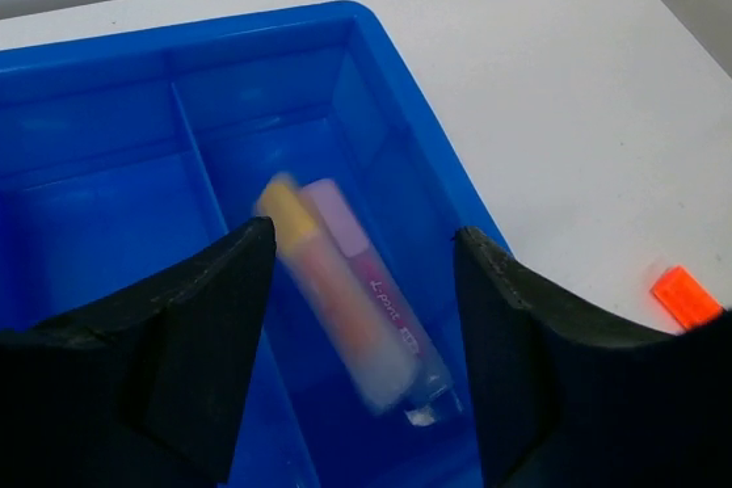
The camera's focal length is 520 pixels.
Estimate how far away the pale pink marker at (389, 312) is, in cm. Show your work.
Physical size ≈ 12.4 cm
Edges: (326, 180), (440, 418)
Size in pixels = √((440 - 326)² + (418 - 180)²) = 264 px
Distance from the camera = focal length × physical size / size in pixels = 520 × 12.4 / 264 = 24.4 cm
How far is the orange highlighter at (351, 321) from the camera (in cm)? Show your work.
Physical size ≈ 11.0 cm
Edges: (264, 191), (402, 398)
Size in pixels = √((402 - 264)² + (398 - 191)²) = 249 px
Distance from the camera = focal length × physical size / size in pixels = 520 × 11.0 / 249 = 23.0 cm
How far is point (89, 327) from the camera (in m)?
0.07
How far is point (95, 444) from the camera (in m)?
0.06
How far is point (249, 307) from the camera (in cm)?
12.7
